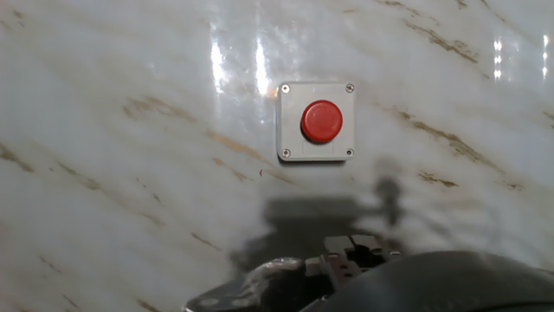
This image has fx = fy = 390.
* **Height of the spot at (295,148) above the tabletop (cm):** 6.8
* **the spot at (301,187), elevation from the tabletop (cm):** 0.0
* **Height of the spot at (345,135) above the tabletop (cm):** 7.1
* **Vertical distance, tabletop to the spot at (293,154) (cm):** 6.8
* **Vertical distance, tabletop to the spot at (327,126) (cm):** 9.3
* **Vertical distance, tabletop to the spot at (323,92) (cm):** 6.7
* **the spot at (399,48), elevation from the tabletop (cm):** 0.0
